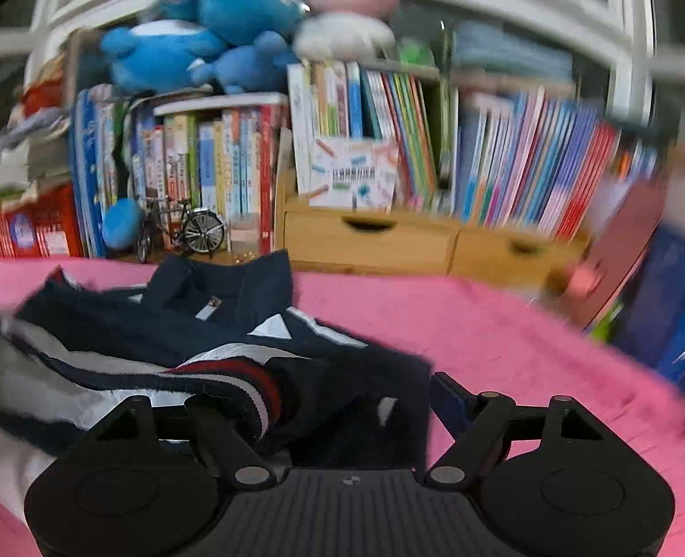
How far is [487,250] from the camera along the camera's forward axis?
456mm

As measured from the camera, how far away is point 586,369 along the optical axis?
30.5 cm

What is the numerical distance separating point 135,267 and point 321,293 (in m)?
0.296

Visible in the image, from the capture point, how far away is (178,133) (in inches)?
16.59

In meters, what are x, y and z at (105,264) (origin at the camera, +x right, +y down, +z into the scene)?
(-0.398, -0.029, 0.458)

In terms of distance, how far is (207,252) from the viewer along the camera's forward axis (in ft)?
1.608

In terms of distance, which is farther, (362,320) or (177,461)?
(362,320)

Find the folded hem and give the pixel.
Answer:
(256, 384)

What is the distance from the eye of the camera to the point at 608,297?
337mm

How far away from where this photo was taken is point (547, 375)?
0.322 metres

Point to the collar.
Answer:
[238,277]

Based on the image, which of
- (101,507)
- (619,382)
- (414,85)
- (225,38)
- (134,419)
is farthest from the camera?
(414,85)

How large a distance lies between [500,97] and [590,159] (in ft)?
0.602

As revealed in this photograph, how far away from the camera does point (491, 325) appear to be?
0.409 meters

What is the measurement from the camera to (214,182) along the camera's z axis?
46.7cm

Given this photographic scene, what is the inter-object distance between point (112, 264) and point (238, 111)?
12.35 inches

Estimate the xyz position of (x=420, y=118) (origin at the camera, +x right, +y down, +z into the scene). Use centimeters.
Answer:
(11.4, -23.9, 44.9)

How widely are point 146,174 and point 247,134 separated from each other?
0.576 ft

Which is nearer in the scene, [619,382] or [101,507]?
[101,507]
